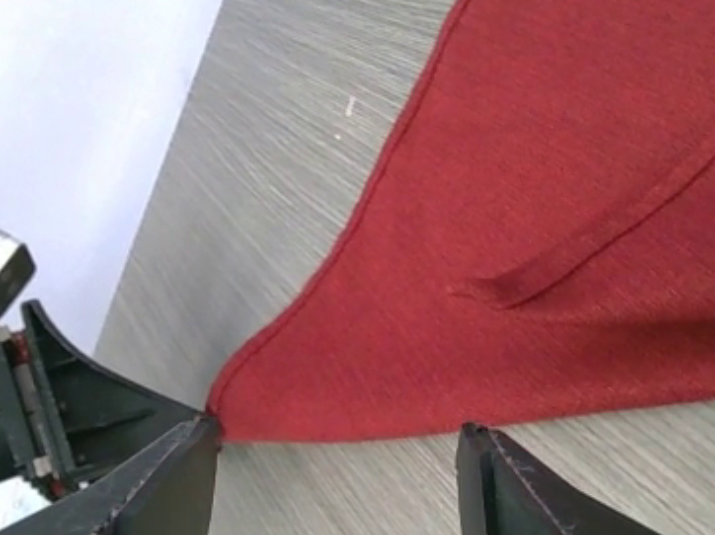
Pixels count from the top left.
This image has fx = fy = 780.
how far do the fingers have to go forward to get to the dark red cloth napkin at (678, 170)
About 12.0 cm, forward only.
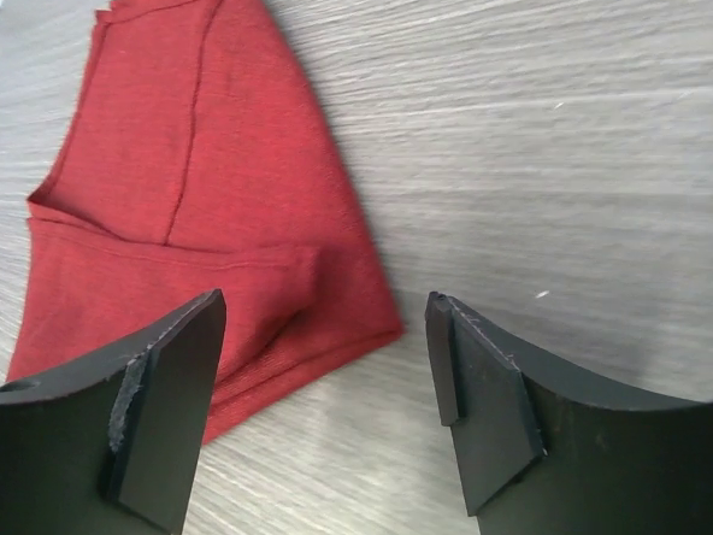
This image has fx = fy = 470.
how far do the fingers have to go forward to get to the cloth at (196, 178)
About 11.1 cm, forward only.
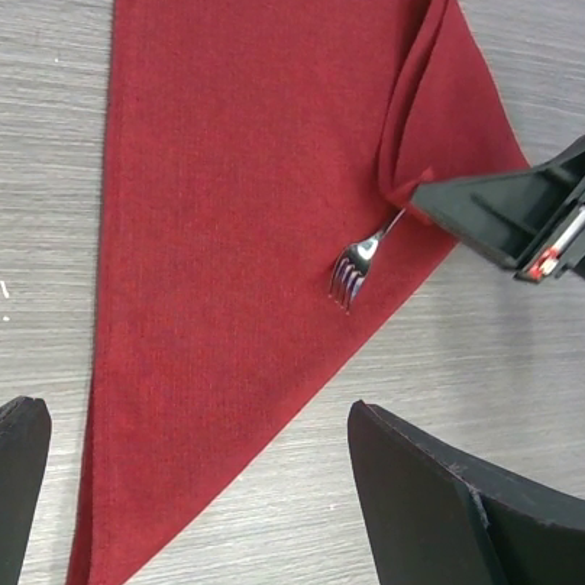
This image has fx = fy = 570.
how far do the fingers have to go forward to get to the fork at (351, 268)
About 22.5 cm, forward only.
